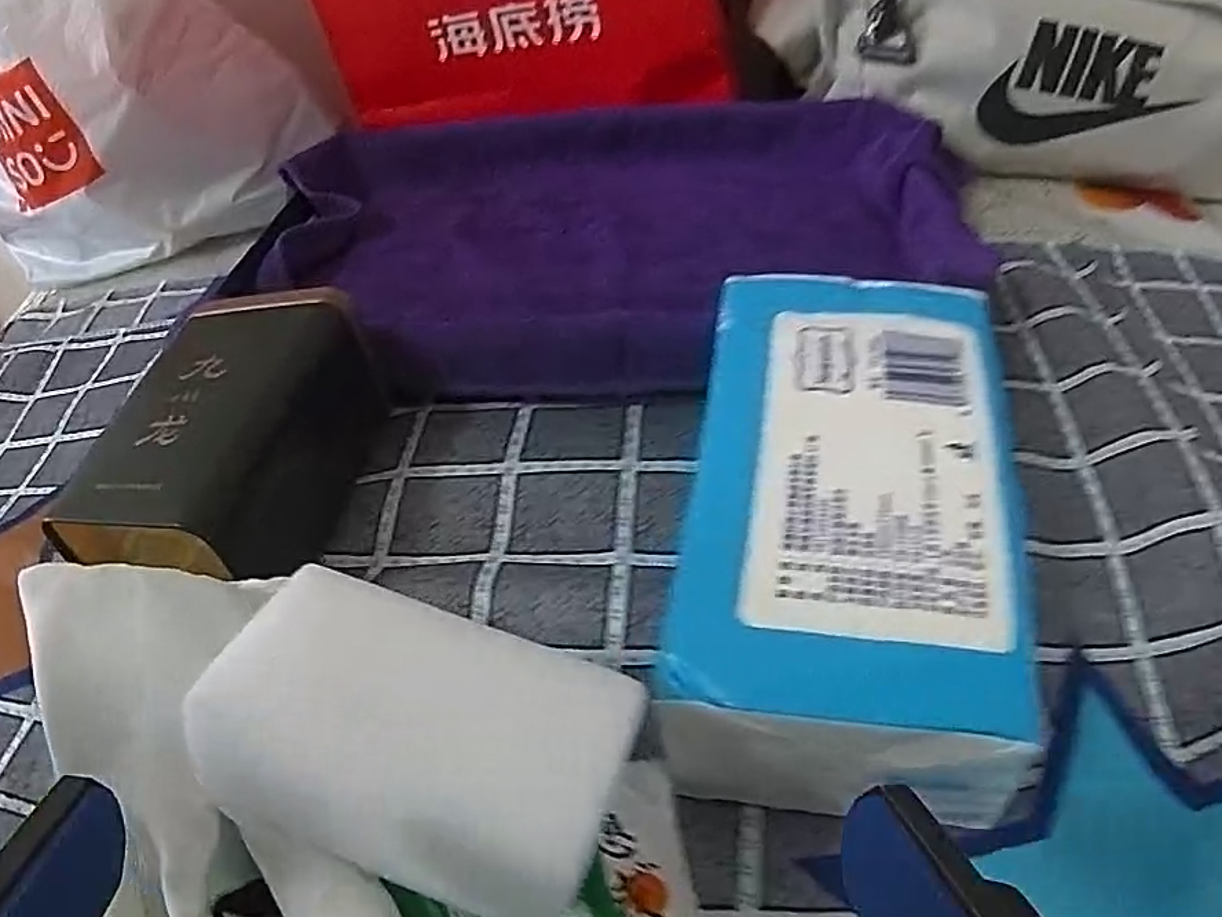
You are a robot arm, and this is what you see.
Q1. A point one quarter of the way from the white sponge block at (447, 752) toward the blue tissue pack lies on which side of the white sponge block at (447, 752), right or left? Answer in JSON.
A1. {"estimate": "right"}

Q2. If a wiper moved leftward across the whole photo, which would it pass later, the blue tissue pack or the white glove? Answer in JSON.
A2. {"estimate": "the white glove"}

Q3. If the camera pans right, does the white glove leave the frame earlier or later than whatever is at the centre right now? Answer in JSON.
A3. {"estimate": "earlier"}

